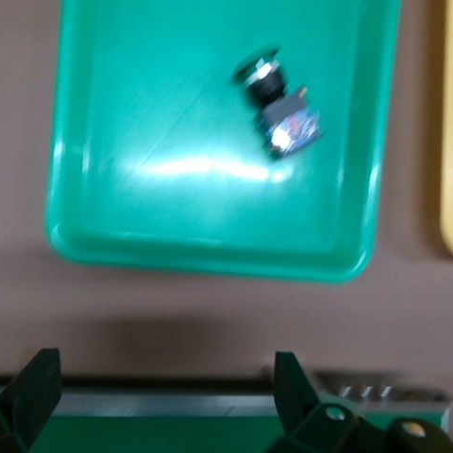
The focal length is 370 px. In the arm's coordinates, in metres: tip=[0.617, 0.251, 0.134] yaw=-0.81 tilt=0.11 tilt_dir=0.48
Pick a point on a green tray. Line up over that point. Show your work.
Green tray: pixel (126, 217)
Spot straight below the gripper: (175, 298)
Offset right in the picture: about -0.038 m
Offset up in the picture: about 0.068 m
Picture right, in the arm's axes = (cos(yaw), sin(yaw)) = (cos(-0.81), sin(-0.81)) = (0.689, -0.724)
Picture up, in the arm's axes = (-sin(yaw), cos(yaw)) = (0.724, 0.689)
Move = offset right * picture right + offset up * picture up = -0.038 * (0.689, -0.724) + 0.068 * (0.724, 0.689) = (0.023, 0.074) m
Goal = tip + move = (0.617, 0.251) + (0.023, 0.074) = (0.640, 0.325) m
Length of the move = sqrt(0.023^2 + 0.074^2) = 0.077 m
Lined up before the move (within 0.02 m)? 0.077 >= 0.02, so no
